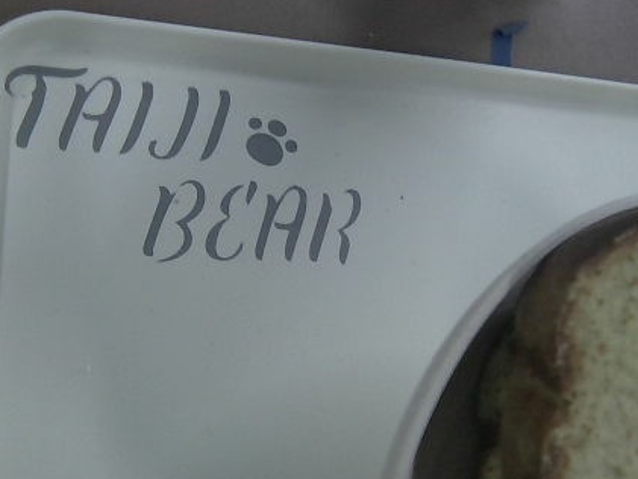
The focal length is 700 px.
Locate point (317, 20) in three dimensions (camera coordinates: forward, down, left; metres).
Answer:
(0.295, -0.091, 0.001)

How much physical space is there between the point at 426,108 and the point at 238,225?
0.098m

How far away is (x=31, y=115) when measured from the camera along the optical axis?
248 millimetres

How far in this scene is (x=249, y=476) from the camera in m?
0.243

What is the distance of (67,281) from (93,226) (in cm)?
2.1

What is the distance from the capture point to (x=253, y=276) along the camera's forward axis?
260 mm

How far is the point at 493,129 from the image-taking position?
0.308 m

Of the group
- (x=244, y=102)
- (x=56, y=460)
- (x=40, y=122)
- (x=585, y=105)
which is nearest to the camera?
(x=56, y=460)

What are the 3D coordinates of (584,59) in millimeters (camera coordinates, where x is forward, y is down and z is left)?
(335, -85, -125)

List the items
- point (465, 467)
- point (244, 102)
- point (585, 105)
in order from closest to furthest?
point (465, 467), point (244, 102), point (585, 105)

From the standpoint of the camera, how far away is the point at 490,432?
152 millimetres

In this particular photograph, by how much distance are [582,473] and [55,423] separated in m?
0.168

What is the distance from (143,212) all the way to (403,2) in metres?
0.149

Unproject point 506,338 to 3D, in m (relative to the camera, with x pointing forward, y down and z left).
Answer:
(0.153, 0.022, -0.041)

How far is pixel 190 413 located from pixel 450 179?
0.142 m

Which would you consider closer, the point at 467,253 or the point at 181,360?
the point at 181,360

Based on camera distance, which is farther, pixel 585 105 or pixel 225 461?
pixel 585 105

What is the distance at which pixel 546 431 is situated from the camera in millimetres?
129

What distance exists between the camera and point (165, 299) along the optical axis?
24.8cm

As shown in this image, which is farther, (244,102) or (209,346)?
(244,102)

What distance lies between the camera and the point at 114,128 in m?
0.257

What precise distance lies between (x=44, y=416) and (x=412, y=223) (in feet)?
0.505

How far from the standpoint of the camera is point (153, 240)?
0.252m
